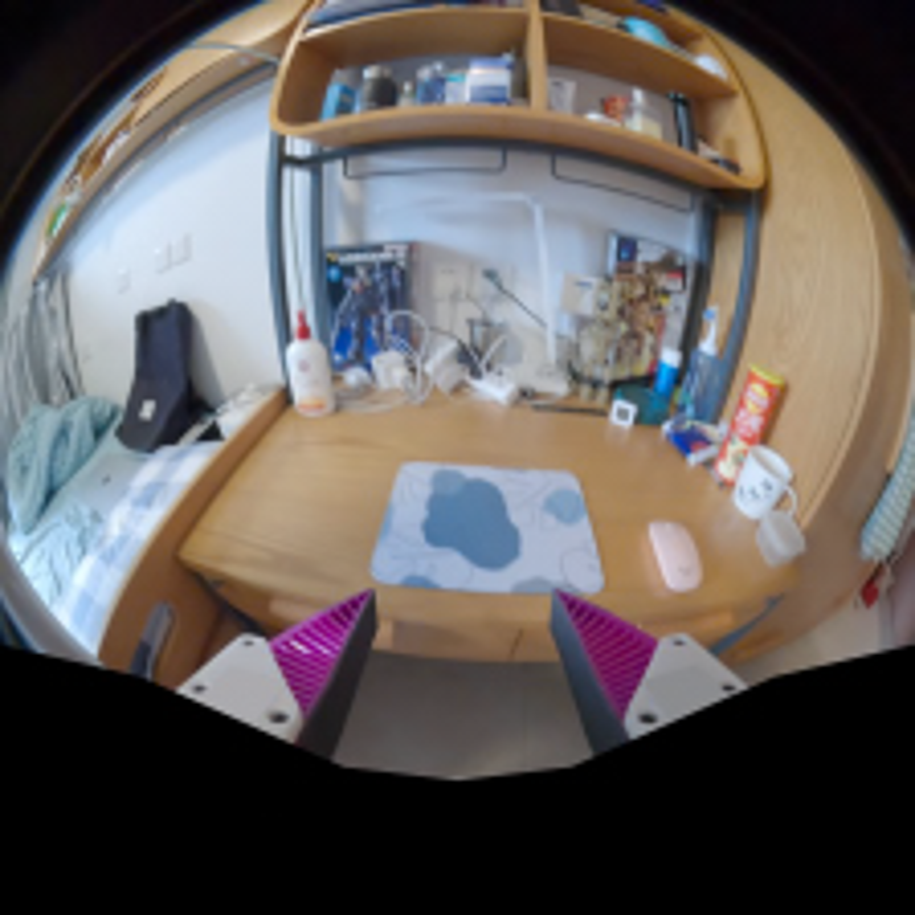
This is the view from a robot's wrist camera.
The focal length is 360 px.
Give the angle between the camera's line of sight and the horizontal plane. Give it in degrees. approximately 37 deg
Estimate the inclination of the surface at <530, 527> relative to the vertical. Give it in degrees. approximately 88 deg
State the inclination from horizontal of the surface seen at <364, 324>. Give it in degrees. approximately 90 deg
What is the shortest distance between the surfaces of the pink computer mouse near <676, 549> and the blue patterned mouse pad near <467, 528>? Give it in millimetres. approximately 74 mm
